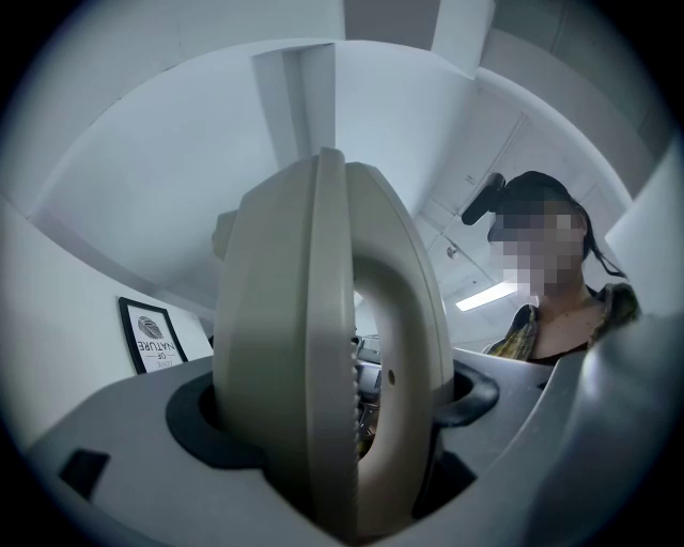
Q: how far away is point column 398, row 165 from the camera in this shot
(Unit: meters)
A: 0.82
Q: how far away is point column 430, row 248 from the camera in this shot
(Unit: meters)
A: 2.24
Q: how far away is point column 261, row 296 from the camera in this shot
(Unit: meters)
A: 0.06
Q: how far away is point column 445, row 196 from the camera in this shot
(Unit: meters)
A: 1.57
